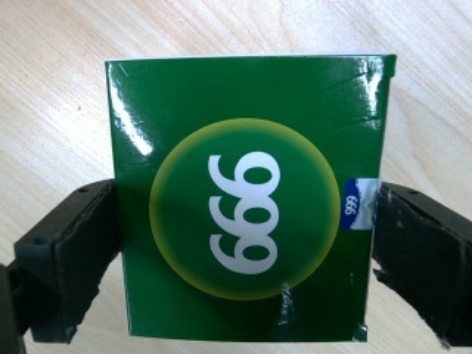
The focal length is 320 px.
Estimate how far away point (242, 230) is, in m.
0.082
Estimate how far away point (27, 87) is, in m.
0.160
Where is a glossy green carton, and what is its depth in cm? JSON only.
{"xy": [247, 134], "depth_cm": 7.7}
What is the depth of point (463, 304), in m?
0.063
